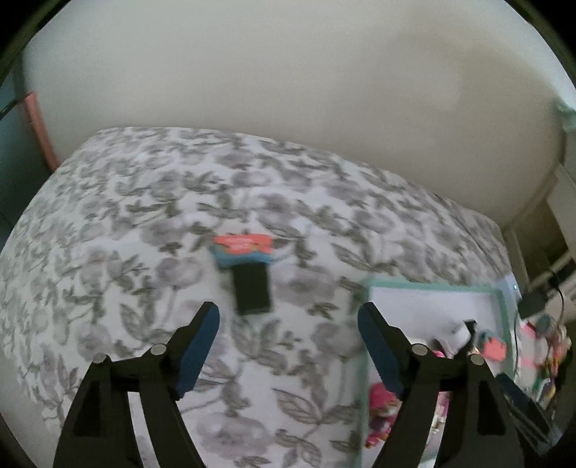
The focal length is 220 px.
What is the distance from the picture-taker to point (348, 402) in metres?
0.19

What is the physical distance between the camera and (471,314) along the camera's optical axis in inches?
9.85

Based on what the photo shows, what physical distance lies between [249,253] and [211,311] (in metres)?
0.16

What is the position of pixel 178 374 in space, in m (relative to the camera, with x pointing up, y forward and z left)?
(-0.045, 0.062, 0.038)

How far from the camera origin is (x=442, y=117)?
310 mm

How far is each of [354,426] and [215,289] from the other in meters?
0.23

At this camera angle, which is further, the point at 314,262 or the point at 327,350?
the point at 314,262

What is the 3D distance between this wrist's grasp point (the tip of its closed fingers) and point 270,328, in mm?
118

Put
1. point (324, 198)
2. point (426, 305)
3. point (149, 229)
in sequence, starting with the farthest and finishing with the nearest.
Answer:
point (324, 198), point (149, 229), point (426, 305)

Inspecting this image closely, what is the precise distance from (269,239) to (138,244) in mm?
194

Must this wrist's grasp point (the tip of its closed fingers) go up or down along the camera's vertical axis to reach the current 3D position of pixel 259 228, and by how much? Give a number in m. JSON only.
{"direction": "up", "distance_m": 0.060}

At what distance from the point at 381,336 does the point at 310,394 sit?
0.17 meters

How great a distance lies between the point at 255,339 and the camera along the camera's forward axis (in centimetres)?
22.5

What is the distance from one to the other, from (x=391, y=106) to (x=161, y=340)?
541 mm

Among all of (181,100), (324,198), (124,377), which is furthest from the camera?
(181,100)

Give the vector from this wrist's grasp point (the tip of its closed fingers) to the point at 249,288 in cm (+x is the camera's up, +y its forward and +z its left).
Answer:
(-0.7, 9.0, 3.8)

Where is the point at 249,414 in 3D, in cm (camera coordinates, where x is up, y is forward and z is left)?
(-17.2, 17.8, 3.8)

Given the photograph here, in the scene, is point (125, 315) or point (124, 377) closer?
point (124, 377)

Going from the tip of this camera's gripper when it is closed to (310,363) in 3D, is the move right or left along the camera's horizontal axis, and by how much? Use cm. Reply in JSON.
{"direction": "right", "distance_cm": 2.6}

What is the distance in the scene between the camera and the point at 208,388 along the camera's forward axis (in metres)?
0.19

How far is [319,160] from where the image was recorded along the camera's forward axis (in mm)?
403

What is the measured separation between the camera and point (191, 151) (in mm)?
396

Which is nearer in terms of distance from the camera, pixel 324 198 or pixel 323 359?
pixel 323 359

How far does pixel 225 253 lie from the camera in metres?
0.26

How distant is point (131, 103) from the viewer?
42.9cm

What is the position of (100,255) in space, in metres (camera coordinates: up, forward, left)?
(-0.013, 0.250, 0.286)

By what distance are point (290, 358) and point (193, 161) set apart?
14.68 inches
